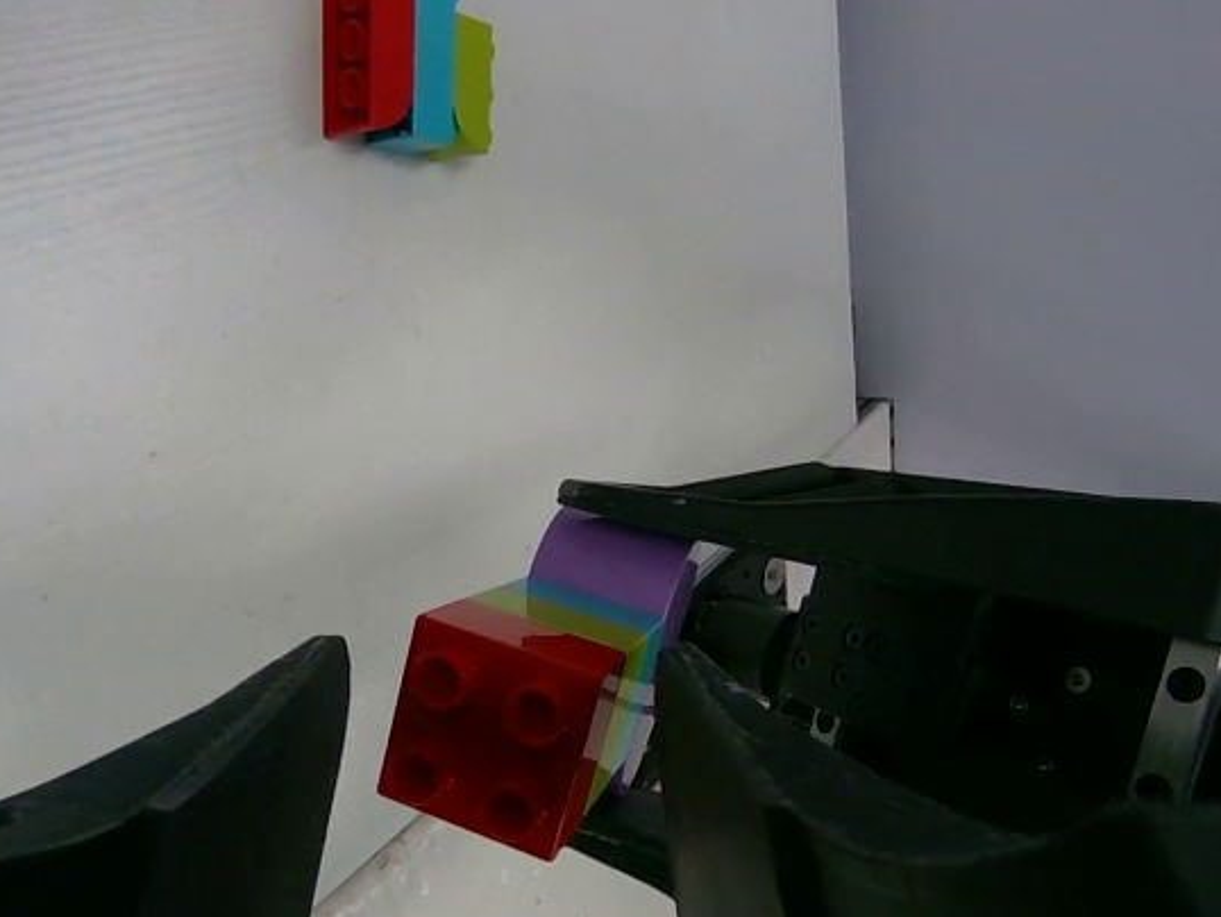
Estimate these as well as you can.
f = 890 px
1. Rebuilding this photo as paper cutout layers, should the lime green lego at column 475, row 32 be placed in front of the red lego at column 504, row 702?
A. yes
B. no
B.
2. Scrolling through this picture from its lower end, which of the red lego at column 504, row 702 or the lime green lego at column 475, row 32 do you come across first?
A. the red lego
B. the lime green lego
A.
